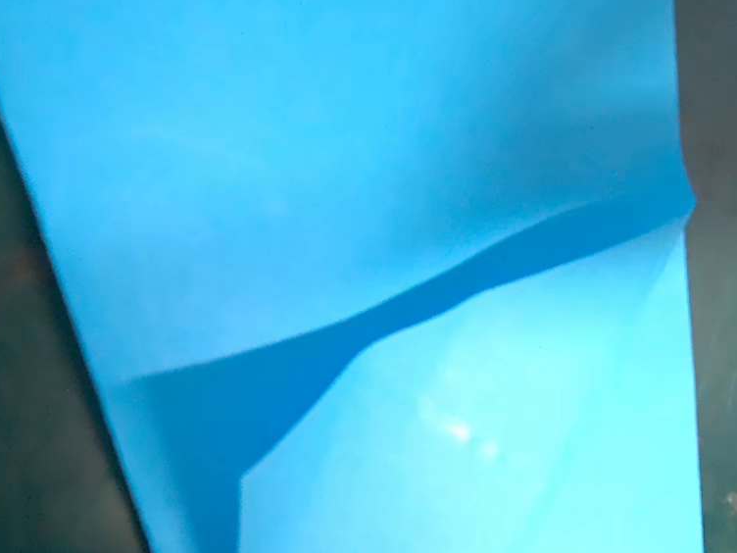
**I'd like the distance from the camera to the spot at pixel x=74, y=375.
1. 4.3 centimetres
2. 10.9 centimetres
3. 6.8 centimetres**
3.

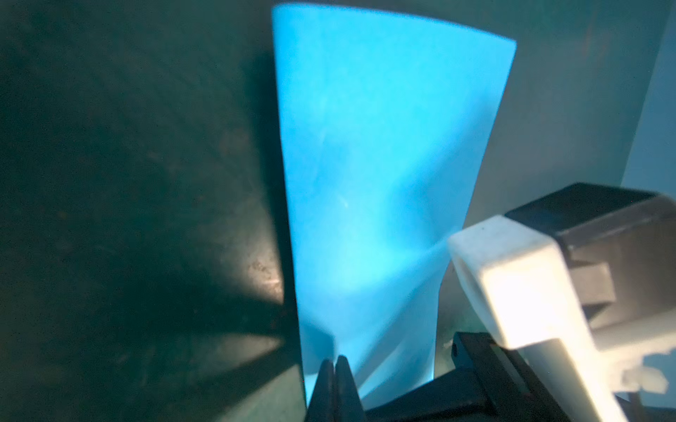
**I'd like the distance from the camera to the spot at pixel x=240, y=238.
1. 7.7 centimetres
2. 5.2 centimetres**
1.

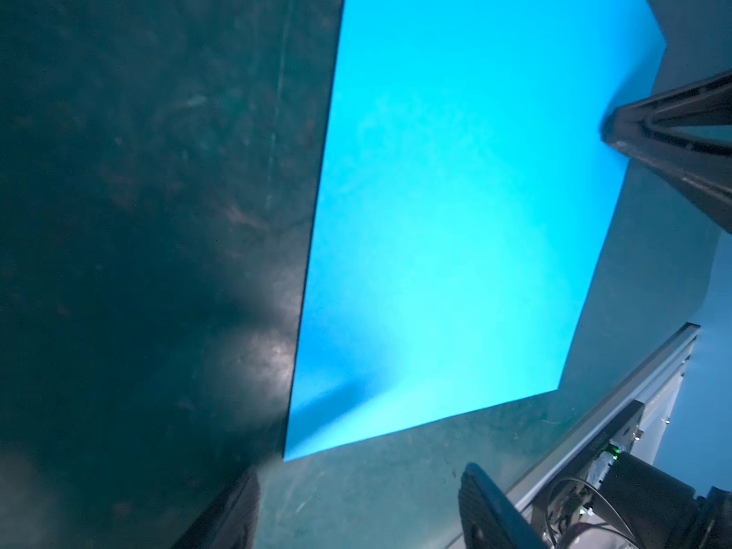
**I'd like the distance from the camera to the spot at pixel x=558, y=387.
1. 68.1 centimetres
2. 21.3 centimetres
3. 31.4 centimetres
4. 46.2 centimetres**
2.

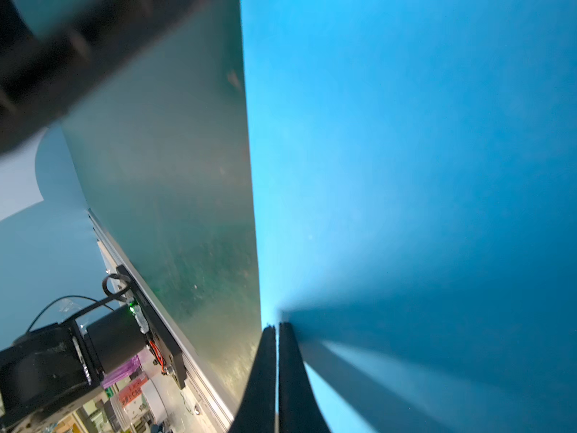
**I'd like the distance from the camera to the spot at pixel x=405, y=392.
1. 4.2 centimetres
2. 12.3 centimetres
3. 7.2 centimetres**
3.

